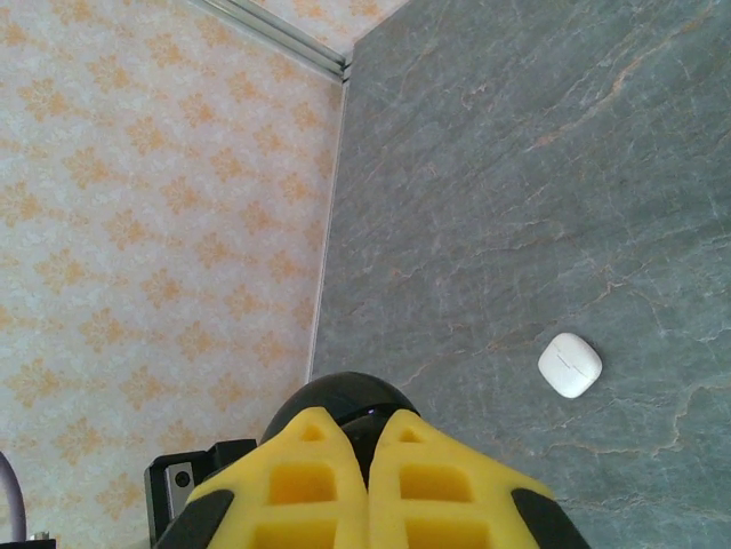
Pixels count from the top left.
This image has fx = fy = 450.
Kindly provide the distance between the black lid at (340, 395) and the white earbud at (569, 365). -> Roughly 11.9 in.
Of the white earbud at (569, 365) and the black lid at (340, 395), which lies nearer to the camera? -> The black lid.
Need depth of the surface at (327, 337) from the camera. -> Roughly 26.6 in.
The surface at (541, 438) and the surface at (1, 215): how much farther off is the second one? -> Roughly 6.2 in.
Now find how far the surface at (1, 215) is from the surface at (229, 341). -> Roughly 13.1 in.
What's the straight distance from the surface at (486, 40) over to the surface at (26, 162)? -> Roughly 23.3 in.
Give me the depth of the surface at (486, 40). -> Roughly 21.0 in.
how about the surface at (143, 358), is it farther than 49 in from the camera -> No.
